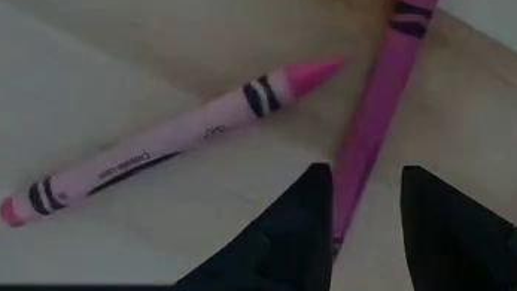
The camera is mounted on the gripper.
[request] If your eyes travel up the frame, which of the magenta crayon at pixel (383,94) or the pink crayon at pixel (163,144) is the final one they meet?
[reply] The magenta crayon.
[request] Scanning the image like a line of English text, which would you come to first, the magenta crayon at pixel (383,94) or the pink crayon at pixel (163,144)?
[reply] The pink crayon.
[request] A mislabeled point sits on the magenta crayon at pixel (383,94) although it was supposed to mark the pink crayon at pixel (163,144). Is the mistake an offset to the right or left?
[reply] Right.
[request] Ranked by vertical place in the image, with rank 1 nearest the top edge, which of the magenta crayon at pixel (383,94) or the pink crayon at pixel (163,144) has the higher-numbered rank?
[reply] The pink crayon.
